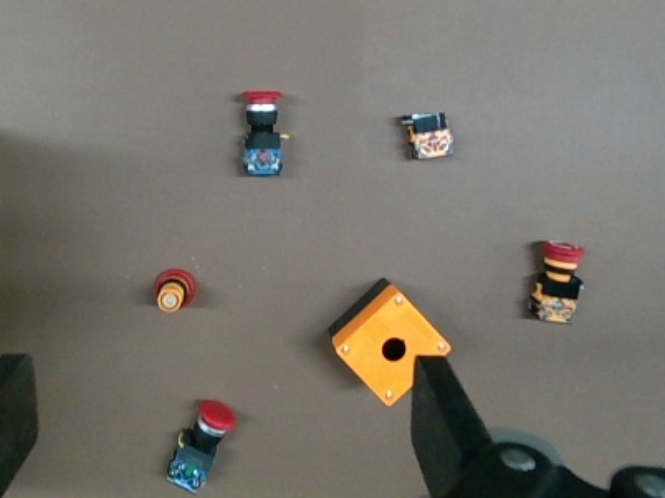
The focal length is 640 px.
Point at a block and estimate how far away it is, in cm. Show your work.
Pixel: (381, 333)
Endpoints: (354, 373), (418, 311)
Size in the image = √((418 − 354)² + (373 − 311)²) = 89 px
Physical size ≈ 7.8 cm
Depth = focal length × physical size ÷ size in the image = 640 × 7.8 ÷ 89 = 56.1 cm
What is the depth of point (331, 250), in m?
0.620
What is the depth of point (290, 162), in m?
0.615
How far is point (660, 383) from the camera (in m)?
0.641
